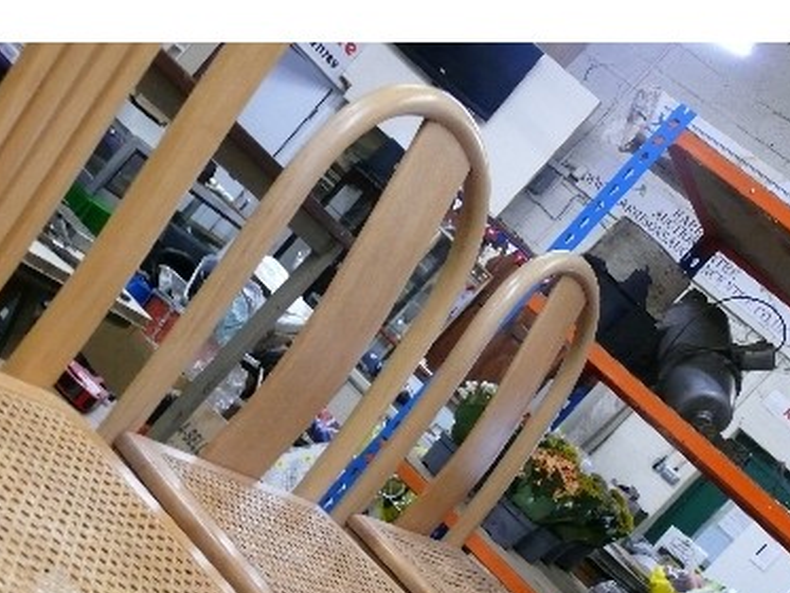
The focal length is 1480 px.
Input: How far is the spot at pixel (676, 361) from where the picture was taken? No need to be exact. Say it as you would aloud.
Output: Three hundred sixty centimetres.
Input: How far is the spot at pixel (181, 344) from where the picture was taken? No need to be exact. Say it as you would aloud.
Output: Two hundred thirty-two centimetres.
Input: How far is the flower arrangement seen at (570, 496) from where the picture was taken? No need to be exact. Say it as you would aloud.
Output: Three hundred fifty-three centimetres.
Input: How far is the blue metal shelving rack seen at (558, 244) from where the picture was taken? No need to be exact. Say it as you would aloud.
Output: Three hundred fifty-nine centimetres.
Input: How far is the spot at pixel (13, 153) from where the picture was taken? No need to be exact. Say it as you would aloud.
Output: Two hundred thirteen centimetres.
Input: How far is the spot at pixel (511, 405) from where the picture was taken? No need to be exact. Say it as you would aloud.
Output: Two hundred ninety-two centimetres.
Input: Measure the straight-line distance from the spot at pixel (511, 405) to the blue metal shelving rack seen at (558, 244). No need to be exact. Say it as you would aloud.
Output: Eighty centimetres.
